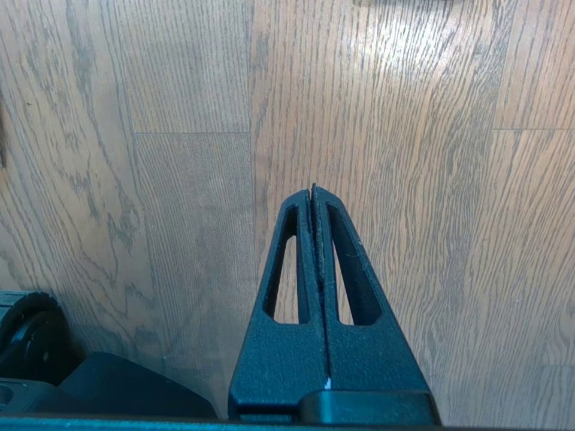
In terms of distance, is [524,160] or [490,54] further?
[524,160]

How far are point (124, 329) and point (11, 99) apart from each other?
302 millimetres

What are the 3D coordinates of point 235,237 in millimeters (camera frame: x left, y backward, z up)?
(62, -446, -26)

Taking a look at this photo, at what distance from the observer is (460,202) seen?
1.415ft

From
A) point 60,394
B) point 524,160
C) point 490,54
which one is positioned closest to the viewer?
point 60,394

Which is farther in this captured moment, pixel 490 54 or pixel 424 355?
pixel 424 355

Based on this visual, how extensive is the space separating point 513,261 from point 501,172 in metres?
0.12

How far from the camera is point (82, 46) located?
1.231 ft

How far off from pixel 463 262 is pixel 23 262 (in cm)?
53.9

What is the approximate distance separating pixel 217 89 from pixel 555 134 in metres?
0.36

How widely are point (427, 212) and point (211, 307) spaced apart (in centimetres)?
28.3

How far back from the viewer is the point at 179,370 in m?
0.52

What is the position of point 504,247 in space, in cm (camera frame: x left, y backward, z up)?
(-25.4, -45.3, -3.7)

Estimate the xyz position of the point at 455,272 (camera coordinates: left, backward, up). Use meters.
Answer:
(-0.200, -0.464, -0.068)

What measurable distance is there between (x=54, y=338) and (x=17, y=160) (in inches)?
8.59

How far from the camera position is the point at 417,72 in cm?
38.1

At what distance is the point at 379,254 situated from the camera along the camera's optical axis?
0.45 meters

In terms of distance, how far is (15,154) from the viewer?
0.42m

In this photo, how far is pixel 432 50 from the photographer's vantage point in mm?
375

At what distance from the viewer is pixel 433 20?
1.197ft

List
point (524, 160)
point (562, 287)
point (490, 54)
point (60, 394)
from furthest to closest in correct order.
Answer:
point (562, 287) > point (524, 160) > point (490, 54) > point (60, 394)

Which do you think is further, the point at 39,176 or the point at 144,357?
the point at 144,357

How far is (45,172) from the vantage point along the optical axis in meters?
0.42
